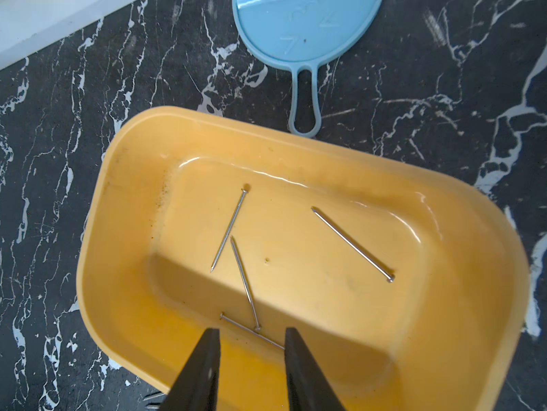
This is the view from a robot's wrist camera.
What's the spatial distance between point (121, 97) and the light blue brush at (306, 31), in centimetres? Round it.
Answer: It comes to 19 centimeters.
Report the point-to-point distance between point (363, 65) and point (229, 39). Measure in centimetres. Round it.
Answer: Best guess: 12 centimeters.
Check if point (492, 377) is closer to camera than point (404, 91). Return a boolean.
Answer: true
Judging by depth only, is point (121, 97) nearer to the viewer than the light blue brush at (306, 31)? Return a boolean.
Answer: false
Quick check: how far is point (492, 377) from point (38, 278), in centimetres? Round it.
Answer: Somewhere around 40 centimeters.
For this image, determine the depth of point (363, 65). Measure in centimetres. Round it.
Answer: Roughly 20 centimeters from the viewpoint.
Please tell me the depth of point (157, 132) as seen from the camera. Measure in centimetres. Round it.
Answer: It's about 16 centimeters away.
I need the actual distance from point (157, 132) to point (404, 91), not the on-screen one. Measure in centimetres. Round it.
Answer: It comes to 19 centimeters.
